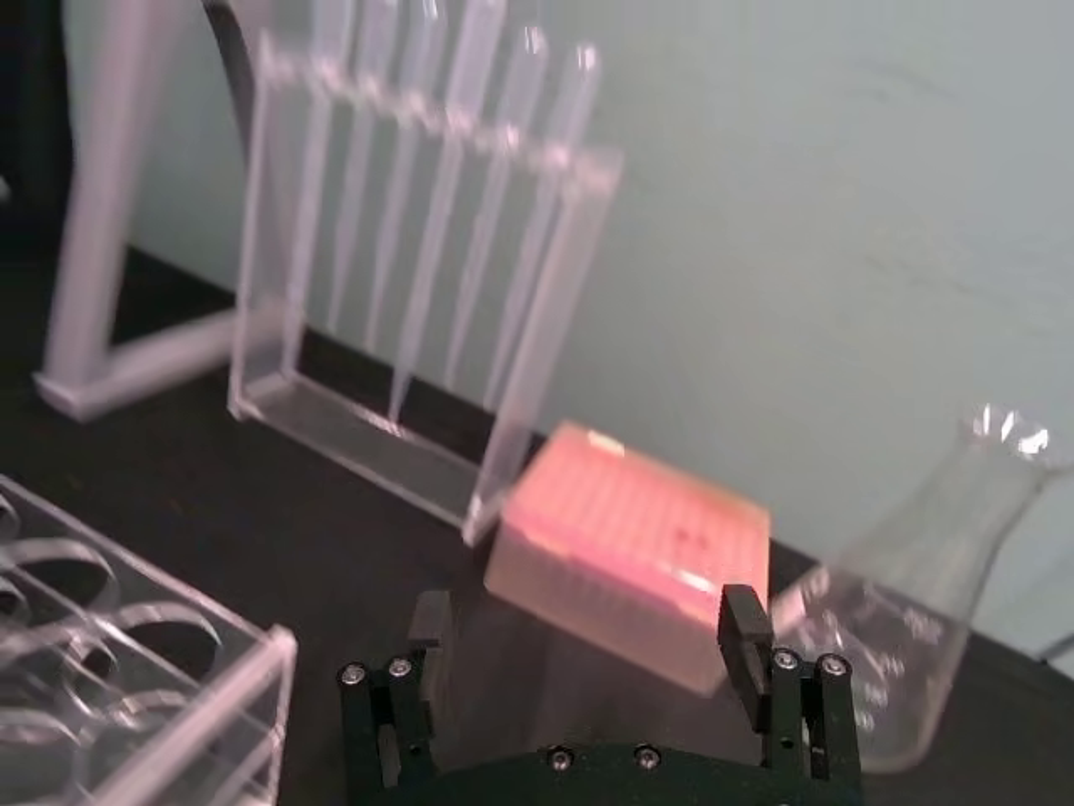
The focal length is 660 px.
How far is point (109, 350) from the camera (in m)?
0.38
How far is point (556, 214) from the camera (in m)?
0.29
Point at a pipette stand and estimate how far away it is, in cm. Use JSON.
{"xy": [366, 440], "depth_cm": 36.9}
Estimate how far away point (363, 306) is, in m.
0.80
